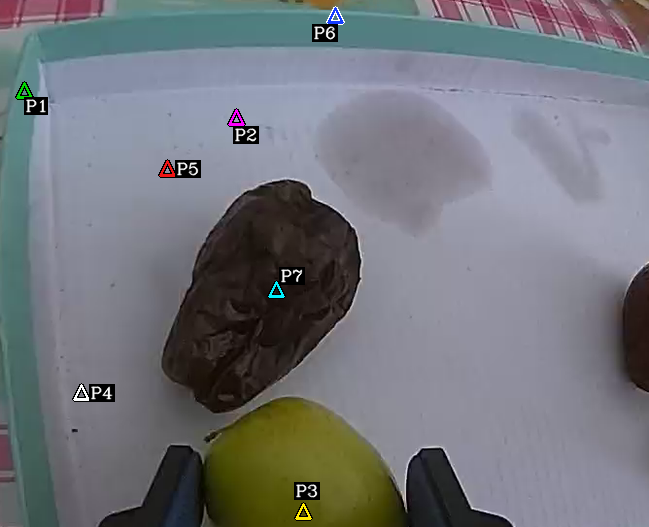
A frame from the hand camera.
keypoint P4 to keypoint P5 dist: 0.064 metres
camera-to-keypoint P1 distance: 0.127 metres
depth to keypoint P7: 0.125 metres
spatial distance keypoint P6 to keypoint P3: 0.130 metres
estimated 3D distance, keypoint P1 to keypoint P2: 0.063 metres
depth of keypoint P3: 0.098 metres
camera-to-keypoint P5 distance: 0.157 metres
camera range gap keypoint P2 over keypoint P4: 0.039 metres
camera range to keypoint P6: 0.160 metres
